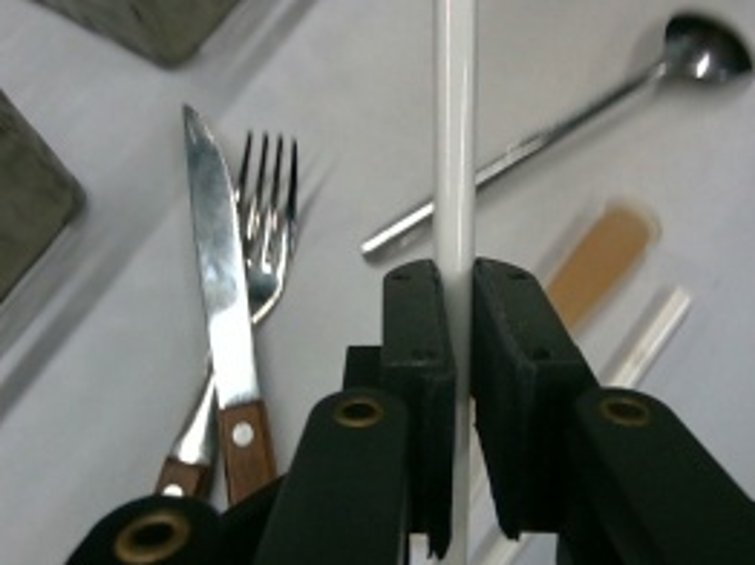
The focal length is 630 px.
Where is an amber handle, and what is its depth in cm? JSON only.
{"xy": [243, 419], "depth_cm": 18.2}
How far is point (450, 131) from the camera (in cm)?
8.8
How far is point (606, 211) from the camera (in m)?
0.222
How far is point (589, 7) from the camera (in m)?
0.257
